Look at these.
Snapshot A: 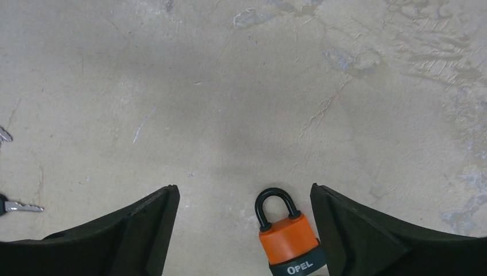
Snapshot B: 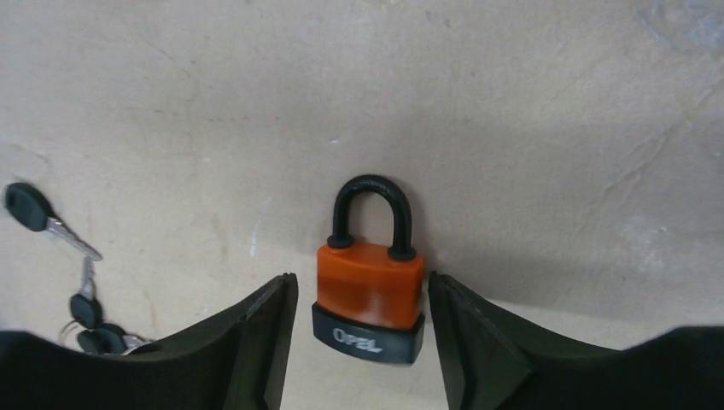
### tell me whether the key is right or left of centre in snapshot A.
Left.

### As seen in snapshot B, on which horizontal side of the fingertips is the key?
Left.

